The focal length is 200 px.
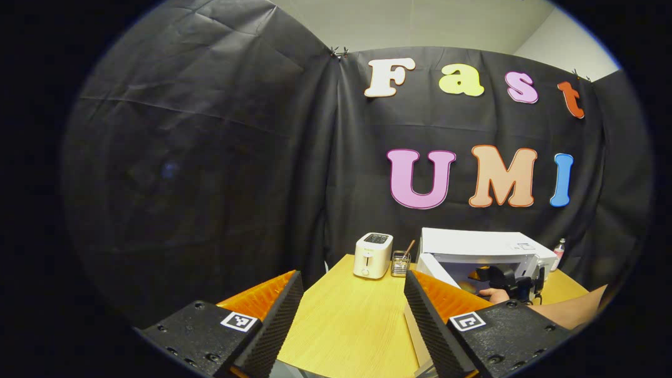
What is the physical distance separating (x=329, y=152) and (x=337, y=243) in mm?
534

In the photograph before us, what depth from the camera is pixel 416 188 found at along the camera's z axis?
859 millimetres

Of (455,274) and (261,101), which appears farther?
(261,101)

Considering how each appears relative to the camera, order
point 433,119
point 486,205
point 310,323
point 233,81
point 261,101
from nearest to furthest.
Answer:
point 310,323
point 233,81
point 261,101
point 486,205
point 433,119

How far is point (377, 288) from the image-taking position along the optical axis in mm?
623

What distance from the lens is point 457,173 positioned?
76.7 cm

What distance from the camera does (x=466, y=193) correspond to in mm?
746

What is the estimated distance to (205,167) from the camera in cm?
46.6

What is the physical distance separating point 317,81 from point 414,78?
1.705 ft

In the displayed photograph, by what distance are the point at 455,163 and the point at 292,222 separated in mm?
784

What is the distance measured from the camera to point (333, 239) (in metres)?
0.999

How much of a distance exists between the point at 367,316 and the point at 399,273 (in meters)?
0.307

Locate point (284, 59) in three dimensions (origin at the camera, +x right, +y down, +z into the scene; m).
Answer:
(-0.233, -0.603, 0.653)

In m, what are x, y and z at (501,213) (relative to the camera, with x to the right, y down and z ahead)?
(0.734, 0.133, 0.668)

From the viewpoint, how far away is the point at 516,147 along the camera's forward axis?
618mm

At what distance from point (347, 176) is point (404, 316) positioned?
2.469ft

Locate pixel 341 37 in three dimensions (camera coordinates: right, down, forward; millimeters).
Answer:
(1, -1937, 1662)

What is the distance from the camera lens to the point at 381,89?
3.105 feet

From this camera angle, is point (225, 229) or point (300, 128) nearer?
point (225, 229)

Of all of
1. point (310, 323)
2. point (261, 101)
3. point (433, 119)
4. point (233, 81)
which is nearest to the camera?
point (310, 323)

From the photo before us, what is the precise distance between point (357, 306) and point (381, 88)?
44.49 inches

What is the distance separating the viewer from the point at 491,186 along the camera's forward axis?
688 mm
